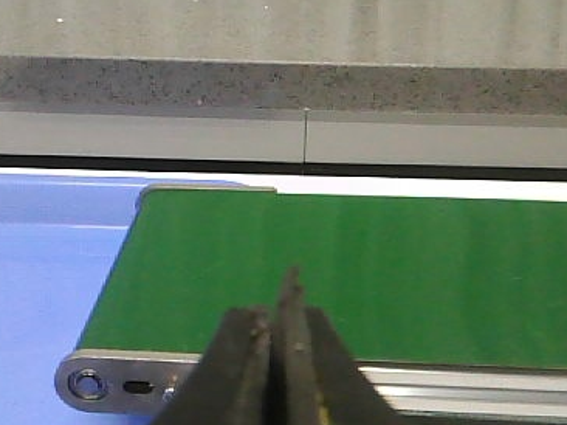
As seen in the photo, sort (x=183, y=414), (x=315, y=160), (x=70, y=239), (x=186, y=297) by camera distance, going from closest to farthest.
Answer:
1. (x=183, y=414)
2. (x=186, y=297)
3. (x=70, y=239)
4. (x=315, y=160)

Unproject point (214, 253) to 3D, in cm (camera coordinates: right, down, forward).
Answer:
(-3.4, 2.0, 37.9)

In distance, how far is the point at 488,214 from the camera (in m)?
0.42

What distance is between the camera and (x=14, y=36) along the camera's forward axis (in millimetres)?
634

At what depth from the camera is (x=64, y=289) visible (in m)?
0.46

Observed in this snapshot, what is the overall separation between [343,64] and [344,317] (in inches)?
11.75

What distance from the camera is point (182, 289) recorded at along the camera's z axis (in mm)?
350

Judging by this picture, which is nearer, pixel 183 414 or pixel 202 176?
pixel 183 414

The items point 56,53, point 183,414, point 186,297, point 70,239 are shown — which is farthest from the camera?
point 56,53

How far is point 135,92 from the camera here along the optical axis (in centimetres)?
60.0

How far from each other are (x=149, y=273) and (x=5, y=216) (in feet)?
0.72

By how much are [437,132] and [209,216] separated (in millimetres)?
269

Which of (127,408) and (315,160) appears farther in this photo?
(315,160)

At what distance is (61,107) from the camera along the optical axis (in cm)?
60.9

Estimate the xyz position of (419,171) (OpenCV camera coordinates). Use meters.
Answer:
(0.113, -0.034, 0.636)

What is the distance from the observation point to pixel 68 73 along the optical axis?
592mm

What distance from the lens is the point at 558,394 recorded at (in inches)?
11.97

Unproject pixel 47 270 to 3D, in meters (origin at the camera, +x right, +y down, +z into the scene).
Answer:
(-0.150, 0.037, 0.483)

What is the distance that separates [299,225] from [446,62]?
251mm

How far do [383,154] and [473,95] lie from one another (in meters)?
0.09

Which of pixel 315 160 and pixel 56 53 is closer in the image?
pixel 56 53

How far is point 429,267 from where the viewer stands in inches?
14.59

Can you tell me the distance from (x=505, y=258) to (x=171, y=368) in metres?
0.18
